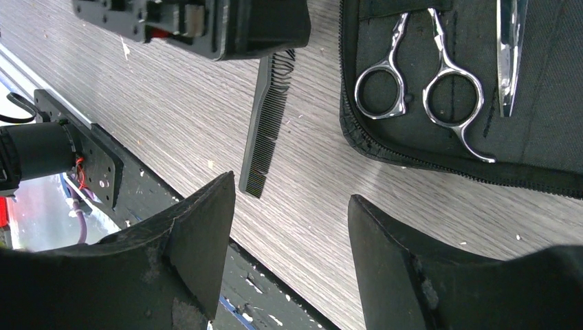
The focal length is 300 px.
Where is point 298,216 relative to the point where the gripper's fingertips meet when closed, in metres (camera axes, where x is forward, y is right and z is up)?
(0.060, 0.007, -0.019)

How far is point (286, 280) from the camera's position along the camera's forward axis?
22.9cm

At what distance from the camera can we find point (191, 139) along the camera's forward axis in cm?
25.4

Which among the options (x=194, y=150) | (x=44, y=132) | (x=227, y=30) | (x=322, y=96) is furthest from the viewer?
(x=44, y=132)

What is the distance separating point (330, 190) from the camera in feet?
0.62

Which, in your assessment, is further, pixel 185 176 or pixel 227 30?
pixel 185 176

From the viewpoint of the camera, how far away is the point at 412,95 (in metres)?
0.14

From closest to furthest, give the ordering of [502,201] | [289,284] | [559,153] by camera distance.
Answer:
[559,153], [502,201], [289,284]

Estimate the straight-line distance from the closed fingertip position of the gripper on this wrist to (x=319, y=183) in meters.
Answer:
0.05

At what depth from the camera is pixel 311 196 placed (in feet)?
0.66

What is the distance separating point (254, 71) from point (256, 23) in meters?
0.08

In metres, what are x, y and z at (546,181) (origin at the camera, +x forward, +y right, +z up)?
(0.120, 0.104, -0.006)

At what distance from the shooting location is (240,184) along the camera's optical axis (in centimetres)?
23.0

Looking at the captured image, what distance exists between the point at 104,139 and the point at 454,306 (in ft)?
1.24

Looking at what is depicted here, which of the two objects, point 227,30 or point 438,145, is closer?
point 227,30

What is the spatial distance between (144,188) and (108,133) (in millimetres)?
84

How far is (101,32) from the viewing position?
0.29 m

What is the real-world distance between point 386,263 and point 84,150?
38.4cm

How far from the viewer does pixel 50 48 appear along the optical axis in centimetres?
36.3

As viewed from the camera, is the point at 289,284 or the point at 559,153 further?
the point at 289,284

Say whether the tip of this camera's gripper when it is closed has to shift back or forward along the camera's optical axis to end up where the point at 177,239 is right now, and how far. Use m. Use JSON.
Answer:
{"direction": "back", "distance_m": 0.065}

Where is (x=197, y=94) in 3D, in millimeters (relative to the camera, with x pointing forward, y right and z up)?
(238, -76, 57)

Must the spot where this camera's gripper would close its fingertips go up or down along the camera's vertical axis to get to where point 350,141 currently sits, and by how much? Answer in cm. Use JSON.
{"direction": "up", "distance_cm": 3.0}

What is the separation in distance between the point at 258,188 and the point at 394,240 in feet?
0.49

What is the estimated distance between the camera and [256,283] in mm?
252

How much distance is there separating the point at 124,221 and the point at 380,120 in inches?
12.85

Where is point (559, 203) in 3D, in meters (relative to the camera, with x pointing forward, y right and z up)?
(0.128, 0.116, -0.016)
